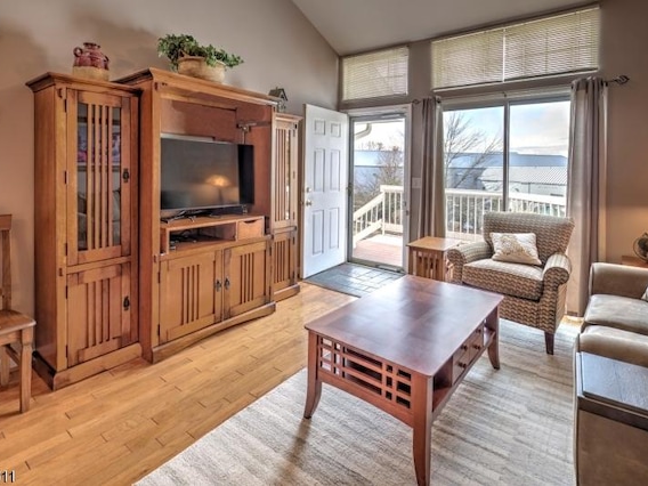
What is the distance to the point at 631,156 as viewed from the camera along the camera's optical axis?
354 centimetres

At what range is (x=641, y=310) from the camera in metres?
2.34

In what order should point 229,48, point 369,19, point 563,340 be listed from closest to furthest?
point 563,340 < point 229,48 < point 369,19

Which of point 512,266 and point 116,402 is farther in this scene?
point 512,266

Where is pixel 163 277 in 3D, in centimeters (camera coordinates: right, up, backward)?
(-110, -24, -279)

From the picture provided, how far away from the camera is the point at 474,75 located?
4319 mm

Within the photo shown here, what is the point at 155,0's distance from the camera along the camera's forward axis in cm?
319

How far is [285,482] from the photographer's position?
1717 mm

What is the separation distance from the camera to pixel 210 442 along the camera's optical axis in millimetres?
1955

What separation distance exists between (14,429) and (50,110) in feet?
5.69

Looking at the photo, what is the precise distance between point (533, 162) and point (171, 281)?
3.63 metres

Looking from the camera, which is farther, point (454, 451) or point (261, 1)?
point (261, 1)

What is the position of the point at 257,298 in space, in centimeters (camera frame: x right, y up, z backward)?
(-58, -48, -358)

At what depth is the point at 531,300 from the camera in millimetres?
3015

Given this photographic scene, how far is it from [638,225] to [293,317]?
3077 millimetres

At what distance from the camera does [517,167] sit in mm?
4307

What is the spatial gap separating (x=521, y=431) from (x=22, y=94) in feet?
11.3

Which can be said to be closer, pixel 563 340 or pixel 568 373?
pixel 568 373

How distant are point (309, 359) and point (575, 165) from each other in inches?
123

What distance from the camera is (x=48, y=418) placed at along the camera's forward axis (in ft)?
6.98

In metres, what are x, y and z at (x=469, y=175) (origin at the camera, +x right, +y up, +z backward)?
(1.65, 0.77, -4.66)

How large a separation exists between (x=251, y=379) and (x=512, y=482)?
1511 mm

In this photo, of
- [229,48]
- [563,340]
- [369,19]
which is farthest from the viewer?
[369,19]
